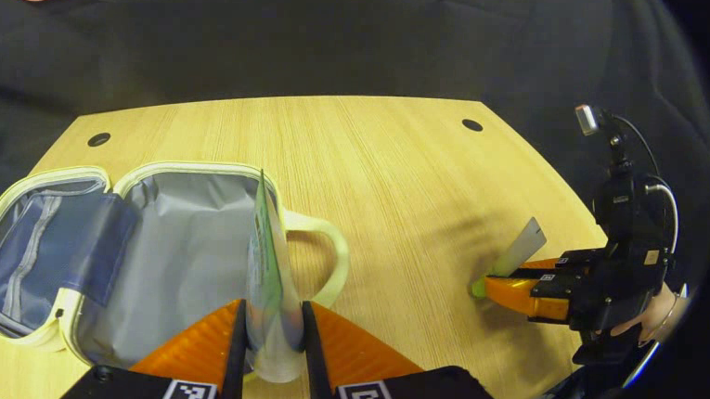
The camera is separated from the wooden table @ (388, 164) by 53.5 cm.
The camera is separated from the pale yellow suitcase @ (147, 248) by 30.7 cm.
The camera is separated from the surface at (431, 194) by 49.6 cm.
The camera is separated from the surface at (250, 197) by 39.5 cm.
